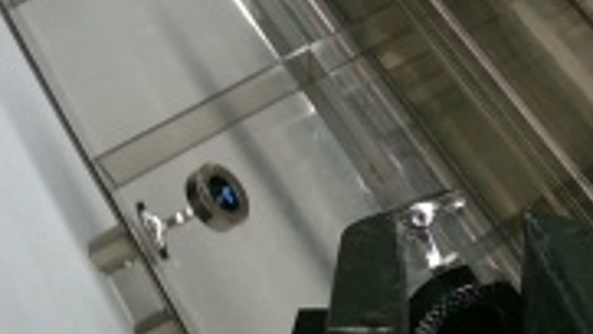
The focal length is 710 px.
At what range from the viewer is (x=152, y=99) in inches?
11.69

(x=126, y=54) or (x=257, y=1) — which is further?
(x=126, y=54)

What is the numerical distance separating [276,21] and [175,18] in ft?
0.20

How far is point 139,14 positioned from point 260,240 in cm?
11.5

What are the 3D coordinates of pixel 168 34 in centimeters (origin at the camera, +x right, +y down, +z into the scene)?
(-5.1, -5.4, 31.1)

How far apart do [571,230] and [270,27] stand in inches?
8.10

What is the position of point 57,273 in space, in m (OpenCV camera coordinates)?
(-0.083, 0.038, 0.265)

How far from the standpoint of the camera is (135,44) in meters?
0.31

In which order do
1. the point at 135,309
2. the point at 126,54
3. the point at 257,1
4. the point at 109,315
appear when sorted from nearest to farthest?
the point at 135,309, the point at 109,315, the point at 257,1, the point at 126,54

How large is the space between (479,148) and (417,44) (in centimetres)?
3.4

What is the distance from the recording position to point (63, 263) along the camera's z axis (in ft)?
0.88

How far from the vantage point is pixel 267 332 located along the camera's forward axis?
25.1 centimetres

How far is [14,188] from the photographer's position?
281 mm

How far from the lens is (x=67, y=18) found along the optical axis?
31.6 centimetres

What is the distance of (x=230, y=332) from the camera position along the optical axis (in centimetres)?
25.2

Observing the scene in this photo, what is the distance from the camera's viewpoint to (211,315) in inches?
10.05

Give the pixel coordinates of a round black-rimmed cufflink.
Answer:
[460,325]

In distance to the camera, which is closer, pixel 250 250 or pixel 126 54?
pixel 250 250
